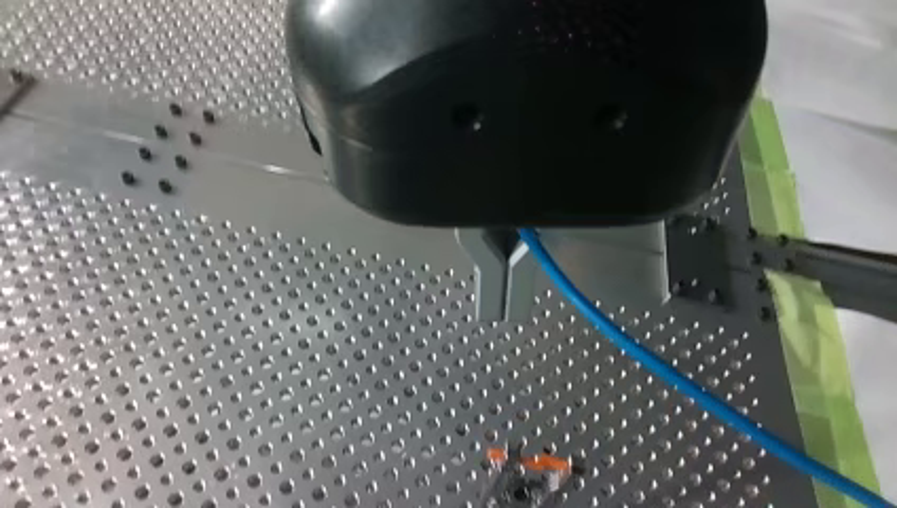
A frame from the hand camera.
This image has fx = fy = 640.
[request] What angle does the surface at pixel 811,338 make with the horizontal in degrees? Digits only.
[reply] 8
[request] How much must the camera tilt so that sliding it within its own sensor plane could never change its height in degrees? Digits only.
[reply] 40
